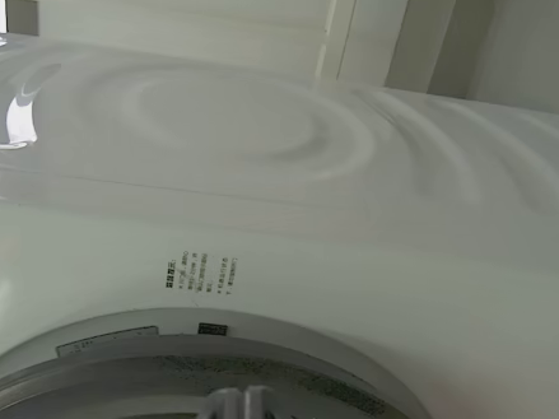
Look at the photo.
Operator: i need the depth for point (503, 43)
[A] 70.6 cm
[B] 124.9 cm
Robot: [B] 124.9 cm
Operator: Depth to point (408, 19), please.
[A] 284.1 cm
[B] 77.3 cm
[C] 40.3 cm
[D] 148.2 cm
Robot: [D] 148.2 cm
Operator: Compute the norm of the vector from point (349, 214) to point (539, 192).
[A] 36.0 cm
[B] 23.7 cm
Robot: [B] 23.7 cm
